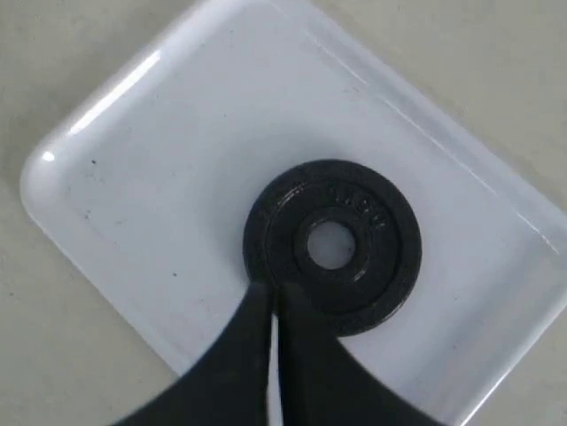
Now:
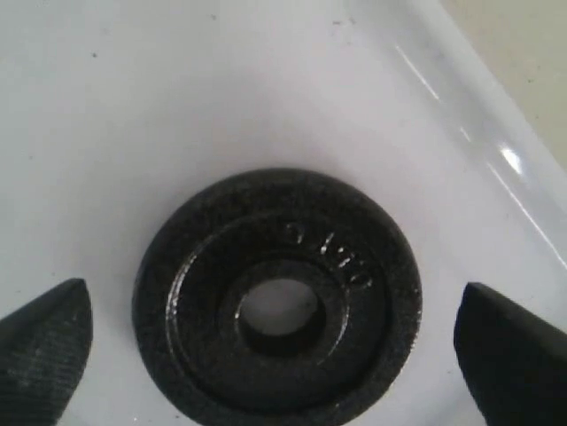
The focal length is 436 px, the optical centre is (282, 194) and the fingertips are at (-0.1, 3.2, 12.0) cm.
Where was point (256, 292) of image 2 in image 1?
[316, 238]
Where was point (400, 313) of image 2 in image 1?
[405, 235]
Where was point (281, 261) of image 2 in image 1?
[329, 207]
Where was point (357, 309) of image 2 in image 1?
[379, 240]
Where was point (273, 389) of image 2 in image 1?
[331, 295]
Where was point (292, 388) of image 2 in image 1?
[344, 294]
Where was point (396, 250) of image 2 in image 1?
[398, 198]
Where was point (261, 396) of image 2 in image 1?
[324, 301]
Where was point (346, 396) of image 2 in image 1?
[379, 298]
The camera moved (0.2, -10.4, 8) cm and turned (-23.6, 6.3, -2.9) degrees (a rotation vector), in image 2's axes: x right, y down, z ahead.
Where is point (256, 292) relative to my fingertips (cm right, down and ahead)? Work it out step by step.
In image 1: (316, 238)
Lens distortion: small
With the camera's turn undone = (316, 238) rotated by (23.6, -6.3, 2.9) degrees = (270, 54)
Parallax in y = 54 - 292 = -238 px
Pixels from centre = 54 - 194 = -140 px
Depth = (focal length * move down - pixels from centre * move ahead) / parallax = (436 * (-10.4) - (-140) * 8) / (-238) = (-4534.4 - (-1120)) / (-238) = -3414.4 / (-238) = 14.3 cm
Right of the camera = (x - centre x) * depth / focal length = (256 - 282) * 14.3 / 436 = -0.9 cm
Down from the camera = (y - centre y) * depth / focal length = (292 - 194) * 14.3 / 436 = 3.2 cm
Offset = (right, down, depth) - fingertips = (-0.9, 3.2, 14.3) - (-0.1, 3.2, 12.0) = (-0.8, 0.0, 2.3) cm
Between the fingers? no
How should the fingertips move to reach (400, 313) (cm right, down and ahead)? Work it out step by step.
In image 1: (405, 235)
Lens distortion: small
With the camera's turn undone = (405, 235) rotated by (23.6, -6.3, 2.9) degrees = (361, 57)
Parallax in y = 57 - 313 = -256 px
Pixels from centre = 57 - 194 = -137 px
Depth = (focal length * move down - pixels from centre * move ahead) / parallax = (436 * (-10.4) - (-137) * 8) / (-256) = (-4534.4 - (-1096)) / (-256) = -3438.4 / (-256) = 13.4 cm
Right of the camera = (x - centre x) * depth / focal length = (400 - 282) * 13.4 / 436 = 3.6 cm
Down from the camera = (y - centre y) * depth / focal length = (313 - 194) * 13.4 / 436 = 3.7 cm
Offset = (right, down, depth) - fingertips = (3.6, 3.7, 13.4) - (-0.1, 3.2, 12.0) = (3.7, 0.5, 1.4) cm
Between the fingers? maybe
